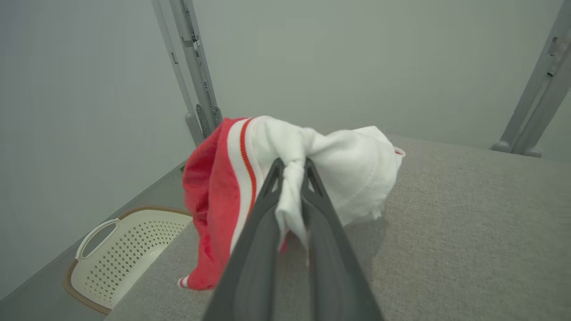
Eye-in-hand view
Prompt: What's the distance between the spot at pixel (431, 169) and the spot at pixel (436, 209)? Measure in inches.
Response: 3.0 inches

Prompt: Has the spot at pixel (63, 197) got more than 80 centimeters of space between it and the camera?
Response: no

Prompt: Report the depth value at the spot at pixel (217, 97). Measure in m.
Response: 0.908 meters

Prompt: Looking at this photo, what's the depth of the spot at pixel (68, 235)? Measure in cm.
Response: 56.0 centimeters

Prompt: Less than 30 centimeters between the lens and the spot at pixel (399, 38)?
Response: no

